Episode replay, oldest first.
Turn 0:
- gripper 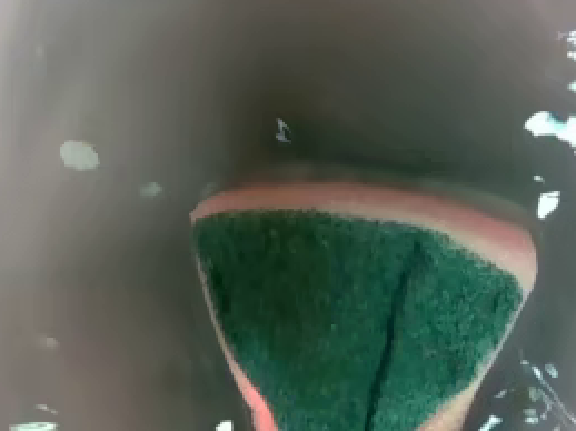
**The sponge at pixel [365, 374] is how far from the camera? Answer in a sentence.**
The distance between the lens and the sponge at pixel [365, 374] is 9 cm.

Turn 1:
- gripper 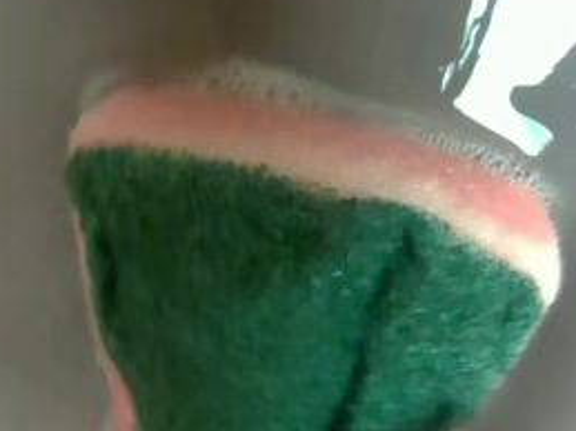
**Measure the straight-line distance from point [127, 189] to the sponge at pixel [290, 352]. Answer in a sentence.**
Taking depth into account, point [127, 189] and the sponge at pixel [290, 352] are 2 cm apart.

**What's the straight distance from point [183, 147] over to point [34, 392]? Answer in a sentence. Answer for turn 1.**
The estimated distance from point [34, 392] to point [183, 147] is 6 cm.

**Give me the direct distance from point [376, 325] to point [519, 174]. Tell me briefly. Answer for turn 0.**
Straight-line distance, point [376, 325] to point [519, 174]: 4 cm.

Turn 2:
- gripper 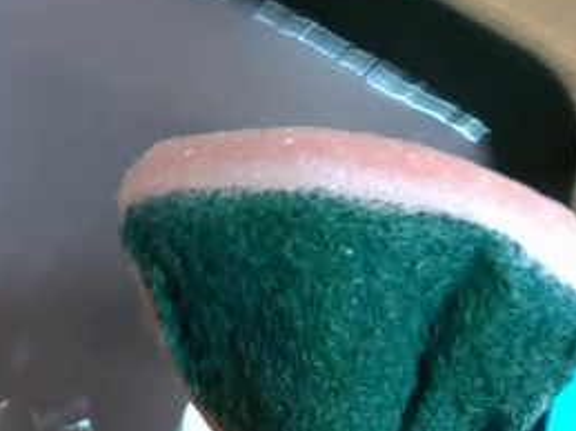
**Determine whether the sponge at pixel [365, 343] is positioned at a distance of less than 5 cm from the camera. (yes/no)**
No

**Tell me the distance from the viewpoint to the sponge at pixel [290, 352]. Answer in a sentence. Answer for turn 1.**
Looking through the camera, the sponge at pixel [290, 352] is about 7 cm away.

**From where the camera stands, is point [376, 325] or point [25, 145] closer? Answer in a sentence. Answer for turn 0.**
Of point [376, 325] and point [25, 145], the one in front from the camera's view is point [376, 325].

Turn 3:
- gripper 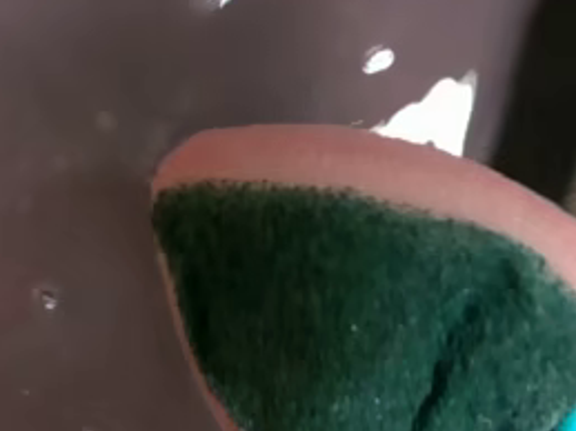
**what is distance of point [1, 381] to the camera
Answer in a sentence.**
The distance between the camera and point [1, 381] comes out to 17 cm.

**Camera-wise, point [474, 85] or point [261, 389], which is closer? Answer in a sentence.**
When point [474, 85] and point [261, 389] are compared by distance to the camera, the closer is point [261, 389].

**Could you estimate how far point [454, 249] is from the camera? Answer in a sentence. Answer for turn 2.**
Along the camera's viewing axis, point [454, 249] is 7 cm out.

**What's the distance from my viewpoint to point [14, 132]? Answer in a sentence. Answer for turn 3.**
The camera is separated from point [14, 132] by 17 cm.

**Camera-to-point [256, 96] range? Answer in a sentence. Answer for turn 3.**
Along the camera's viewing axis, point [256, 96] is 17 cm out.

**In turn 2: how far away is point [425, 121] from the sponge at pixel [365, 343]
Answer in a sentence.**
The segment joining the sponge at pixel [365, 343] and point [425, 121] has a length of 18 cm.

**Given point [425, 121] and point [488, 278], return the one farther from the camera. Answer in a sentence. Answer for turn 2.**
Of point [425, 121] and point [488, 278], the camera is farther from point [425, 121].

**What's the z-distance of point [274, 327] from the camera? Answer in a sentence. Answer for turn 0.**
The distance between the camera and point [274, 327] comes out to 10 cm.

